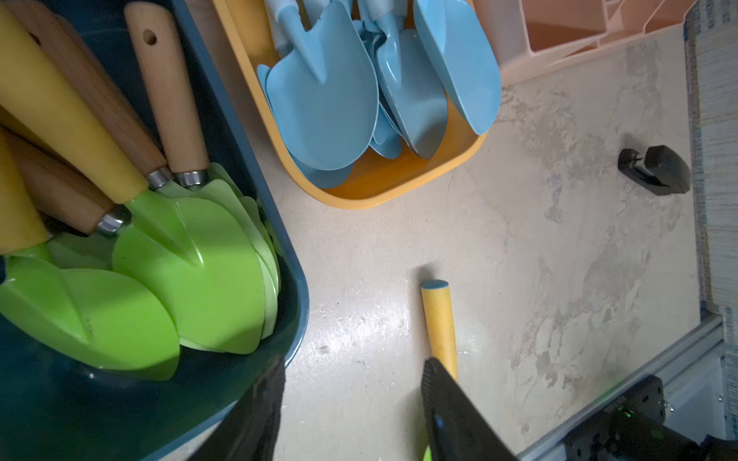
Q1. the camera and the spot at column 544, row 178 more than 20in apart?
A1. no

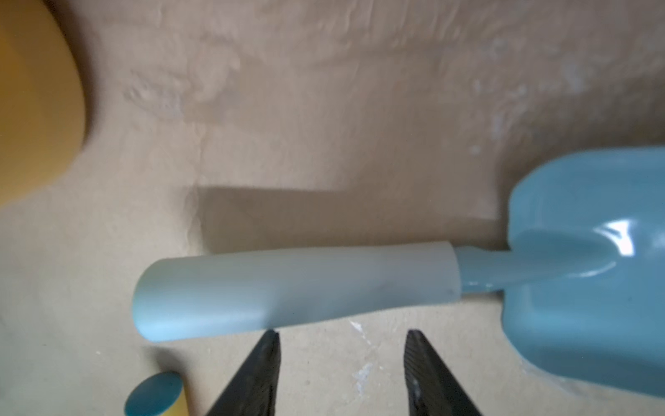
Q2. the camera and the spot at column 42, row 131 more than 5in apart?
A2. no

